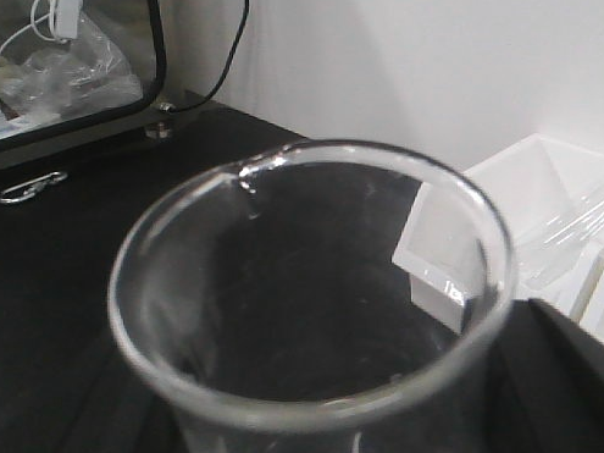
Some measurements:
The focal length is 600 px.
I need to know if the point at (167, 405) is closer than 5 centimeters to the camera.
nope
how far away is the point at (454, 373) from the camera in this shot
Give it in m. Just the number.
0.085
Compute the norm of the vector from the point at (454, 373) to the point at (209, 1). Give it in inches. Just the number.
40.3
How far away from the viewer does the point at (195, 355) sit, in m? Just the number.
0.110
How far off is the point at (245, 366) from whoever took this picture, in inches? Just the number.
4.8
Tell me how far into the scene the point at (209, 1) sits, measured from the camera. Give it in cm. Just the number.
101.0
